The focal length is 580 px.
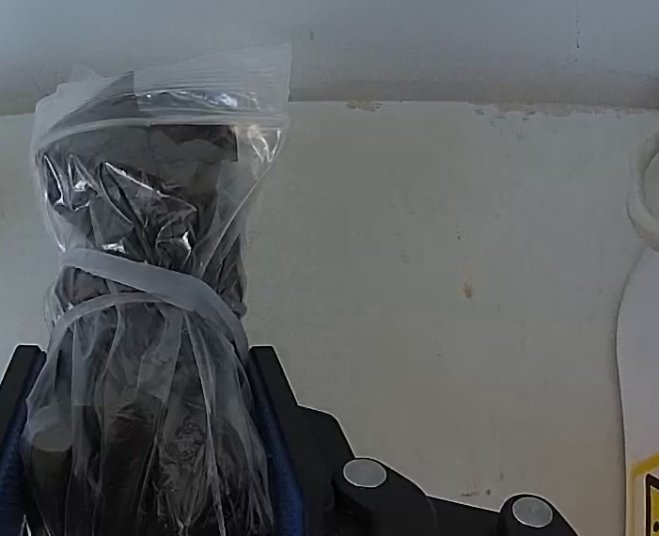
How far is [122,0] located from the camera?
162mm

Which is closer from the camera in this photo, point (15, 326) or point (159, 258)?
point (159, 258)

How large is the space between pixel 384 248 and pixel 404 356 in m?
0.034

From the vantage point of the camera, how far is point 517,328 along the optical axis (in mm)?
171

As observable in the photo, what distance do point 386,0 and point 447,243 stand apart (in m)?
0.081

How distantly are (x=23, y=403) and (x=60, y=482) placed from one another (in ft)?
0.054

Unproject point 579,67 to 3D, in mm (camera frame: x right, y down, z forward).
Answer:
(110, -77, 218)

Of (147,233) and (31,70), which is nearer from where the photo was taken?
(147,233)

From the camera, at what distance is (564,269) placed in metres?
0.184

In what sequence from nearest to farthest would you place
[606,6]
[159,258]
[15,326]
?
1. [159,258]
2. [15,326]
3. [606,6]

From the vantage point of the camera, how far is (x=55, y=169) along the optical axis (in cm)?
11.3

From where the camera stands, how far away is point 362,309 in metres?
0.165

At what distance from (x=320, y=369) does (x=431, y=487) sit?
4.5 centimetres

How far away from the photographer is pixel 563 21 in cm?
19.6

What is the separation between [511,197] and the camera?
0.195 metres

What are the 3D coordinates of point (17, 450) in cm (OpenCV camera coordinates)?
(-4.7, 3.0, 8.0)

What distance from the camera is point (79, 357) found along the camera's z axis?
0.304 feet

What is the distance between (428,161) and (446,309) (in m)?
0.055

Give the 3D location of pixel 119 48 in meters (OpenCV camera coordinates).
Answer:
(-0.068, -0.075, 0.177)

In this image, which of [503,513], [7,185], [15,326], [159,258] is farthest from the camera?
[7,185]

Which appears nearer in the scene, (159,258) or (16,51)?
(159,258)

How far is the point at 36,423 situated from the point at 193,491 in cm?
2.9

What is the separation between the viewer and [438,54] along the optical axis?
20.3 cm
